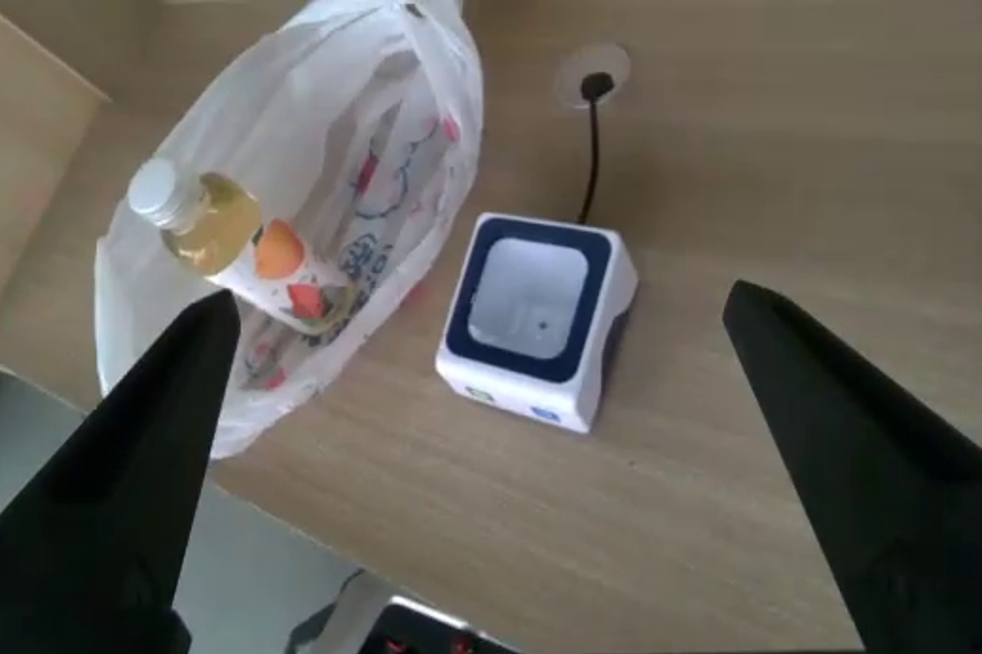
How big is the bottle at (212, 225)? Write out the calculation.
Real span ≈ 18.0 cm
Edges: (138, 169), (336, 320)
Span in the image = √((336 − 138)² + (320 − 169)²) = 249 px
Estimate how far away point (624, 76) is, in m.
0.471
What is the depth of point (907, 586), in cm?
7.6
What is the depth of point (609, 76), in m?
0.476
